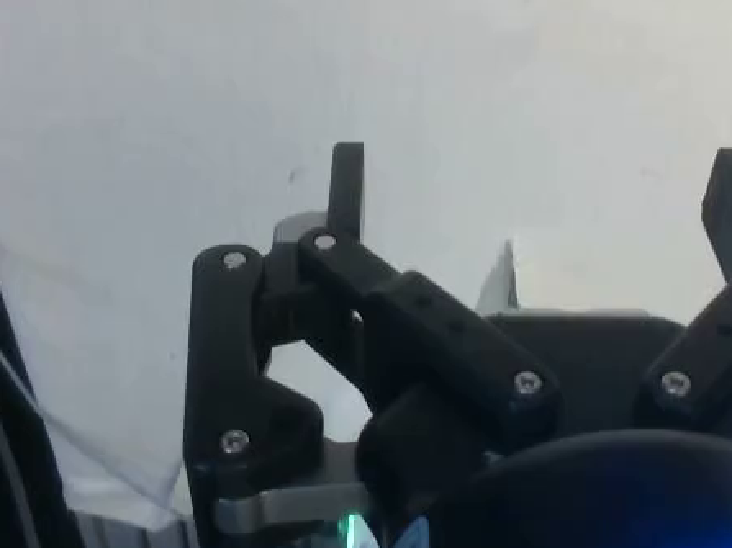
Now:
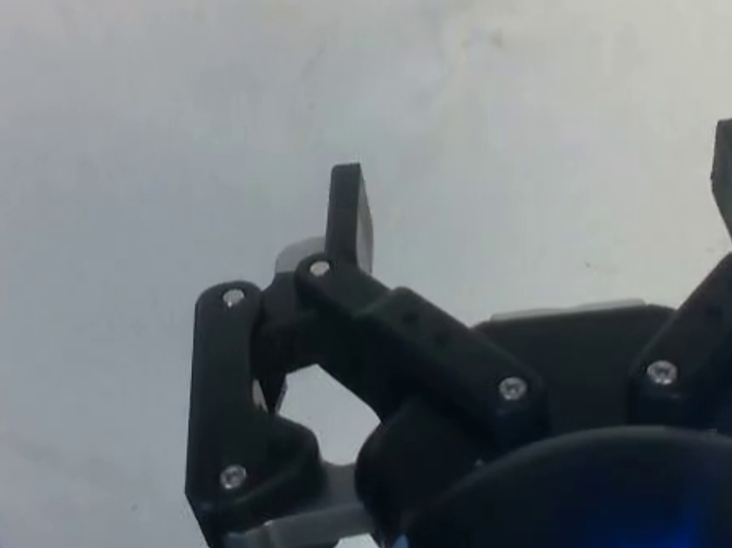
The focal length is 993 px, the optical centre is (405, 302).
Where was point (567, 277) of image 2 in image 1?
[620, 177]
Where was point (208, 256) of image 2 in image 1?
[292, 121]
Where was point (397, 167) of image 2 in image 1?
[487, 56]
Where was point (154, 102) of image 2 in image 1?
out of view
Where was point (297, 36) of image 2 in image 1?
out of view
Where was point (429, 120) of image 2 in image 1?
[527, 14]
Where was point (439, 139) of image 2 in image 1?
[532, 34]
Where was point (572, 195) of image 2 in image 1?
[642, 100]
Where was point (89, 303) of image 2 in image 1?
[168, 155]
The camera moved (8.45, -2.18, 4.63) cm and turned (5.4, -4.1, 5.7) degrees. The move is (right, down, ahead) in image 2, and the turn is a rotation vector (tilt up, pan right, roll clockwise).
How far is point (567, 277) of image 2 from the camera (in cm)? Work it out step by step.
In image 1: (620, 177)
Lens distortion: small
Without the rotation = (620, 177) rotated by (-5.4, 4.1, -5.7) degrees = (684, 245)
Disparity in x = 684 - 567 = 117 px
Pixels from centre = 684 - 405 = 279 px
Depth = (focal length × move right - pixels from centre × move ahead) / disparity = (993 × 8.45 - 279 × 4.63) / 117 = (8390.85 - 1291.77) / 117 = 7099.08 / 117 = 60.7 cm
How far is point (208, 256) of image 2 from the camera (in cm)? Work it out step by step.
In image 1: (292, 121)
Lens distortion: small
Without the rotation = (292, 121) rotated by (-5.4, 4.1, -5.7) degrees = (352, 225)
Disparity in x = 352 - 208 = 144 px
Pixels from centre = 352 - 405 = -53 px
Depth = (focal length × move right - pixels from centre × move ahead) / disparity = (993 × 8.45 - (-53) × 4.63) / 144 = (8390.85 - (-245.39)) / 144 = 8636.24 / 144 = 60.0 cm
